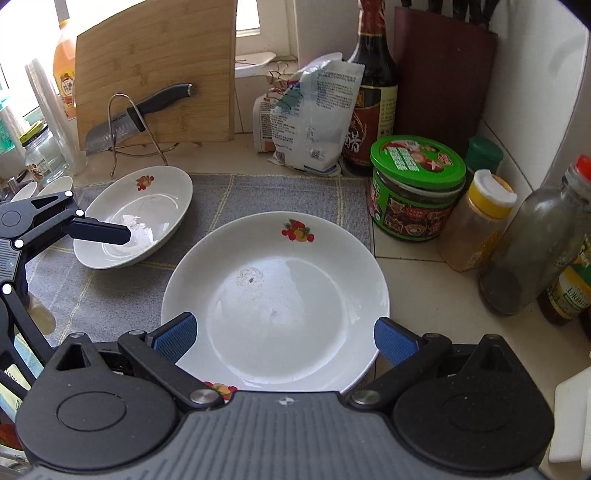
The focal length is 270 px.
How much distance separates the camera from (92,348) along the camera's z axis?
72 millimetres

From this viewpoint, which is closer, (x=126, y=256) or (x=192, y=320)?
(x=192, y=320)

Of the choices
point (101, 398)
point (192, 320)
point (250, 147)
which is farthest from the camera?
point (250, 147)

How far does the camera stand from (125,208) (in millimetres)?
348

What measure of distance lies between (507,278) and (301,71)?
352mm

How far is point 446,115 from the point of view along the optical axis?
0.841ft

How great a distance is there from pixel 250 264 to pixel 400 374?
214mm

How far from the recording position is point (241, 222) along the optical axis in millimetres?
260

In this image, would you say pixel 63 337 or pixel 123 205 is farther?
pixel 123 205

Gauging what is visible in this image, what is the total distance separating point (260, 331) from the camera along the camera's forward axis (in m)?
0.230

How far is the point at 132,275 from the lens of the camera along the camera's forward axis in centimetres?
28.0

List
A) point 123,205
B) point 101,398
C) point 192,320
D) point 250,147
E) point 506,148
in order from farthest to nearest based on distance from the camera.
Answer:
point 250,147 > point 123,205 > point 506,148 > point 192,320 > point 101,398

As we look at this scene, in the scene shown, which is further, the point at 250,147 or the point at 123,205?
the point at 250,147

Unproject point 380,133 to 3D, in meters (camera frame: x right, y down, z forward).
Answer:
(0.114, -0.145, 0.293)

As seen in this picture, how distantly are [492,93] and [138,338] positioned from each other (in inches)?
15.56

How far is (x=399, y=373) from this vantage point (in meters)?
0.065

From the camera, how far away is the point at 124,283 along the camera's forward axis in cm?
27.5

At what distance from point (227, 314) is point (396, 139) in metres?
0.257

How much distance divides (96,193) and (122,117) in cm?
14.0

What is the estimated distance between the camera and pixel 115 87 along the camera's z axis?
1.076ft

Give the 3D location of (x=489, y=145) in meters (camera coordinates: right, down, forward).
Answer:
(0.210, -0.112, 0.208)

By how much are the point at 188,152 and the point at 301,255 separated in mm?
304

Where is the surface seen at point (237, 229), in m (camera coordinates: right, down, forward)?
(-0.046, -0.023, 0.261)
